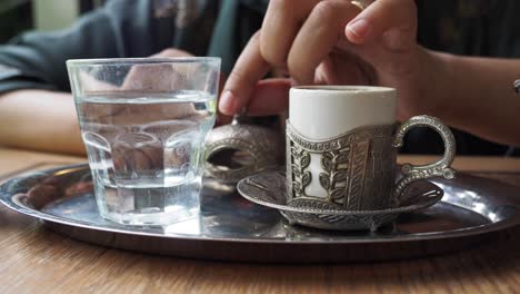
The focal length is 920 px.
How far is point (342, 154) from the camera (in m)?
0.48
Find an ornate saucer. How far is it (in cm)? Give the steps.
Pixel: (332, 217)
Edge pixels: (239, 190), (439, 199)
Size in the image = sqrt((439 - 239)^2 + (199 - 190)^2) = 200 px
Actual size ≈ 11.1 cm
Distance from the camera = focal length * actual size / size in the image = 920 * 11.1 / 200 = 51.1 cm
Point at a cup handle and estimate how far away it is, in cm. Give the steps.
Pixel: (428, 168)
Edge pixels: (397, 203), (439, 119)
Size in the image = sqrt((439 - 397)^2 + (203 - 119)^2) = 94 px
Actual size ≈ 5.0 cm
Distance from the camera = focal length * actual size / size in the image = 920 * 5.0 / 94 = 48.9 cm
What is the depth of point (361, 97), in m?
0.48
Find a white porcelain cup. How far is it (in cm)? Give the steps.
Pixel: (351, 148)
Edge pixels: (287, 137), (451, 162)
Size in the image = sqrt((451 - 287)^2 + (162 - 137)^2) = 166 px
Actual size ≈ 8.9 cm
Distance from the camera = focal length * actual size / size in the image = 920 * 8.9 / 166 = 49.3 cm
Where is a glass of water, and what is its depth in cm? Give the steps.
Pixel: (147, 133)
Edge pixels: (142, 59), (151, 224)
Size in the image = sqrt((151 - 142)^2 + (224 - 59)^2) = 165 px
Actual size ≈ 9.3 cm
Distance from the camera = focal length * actual size / size in the image = 920 * 9.3 / 165 = 51.9 cm
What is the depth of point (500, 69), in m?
0.75
